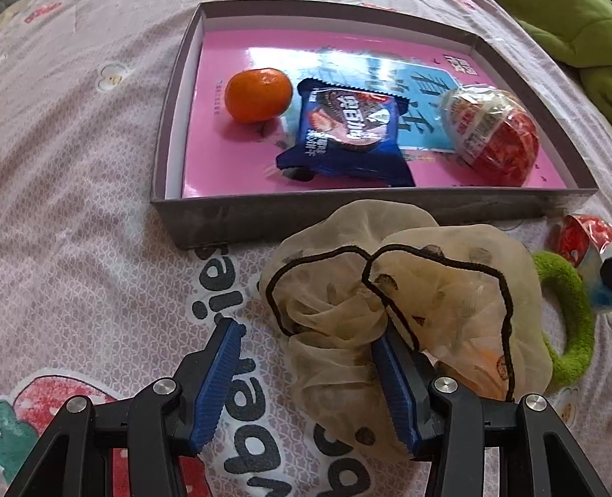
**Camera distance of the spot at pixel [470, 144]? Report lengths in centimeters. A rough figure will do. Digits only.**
16

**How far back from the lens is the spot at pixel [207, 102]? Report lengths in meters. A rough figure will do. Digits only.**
0.18

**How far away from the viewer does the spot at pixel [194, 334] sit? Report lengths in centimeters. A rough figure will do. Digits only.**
12

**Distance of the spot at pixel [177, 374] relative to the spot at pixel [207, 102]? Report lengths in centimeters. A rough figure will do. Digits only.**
16

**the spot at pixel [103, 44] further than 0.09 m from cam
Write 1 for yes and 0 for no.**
1

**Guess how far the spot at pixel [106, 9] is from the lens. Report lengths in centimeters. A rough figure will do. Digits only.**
23

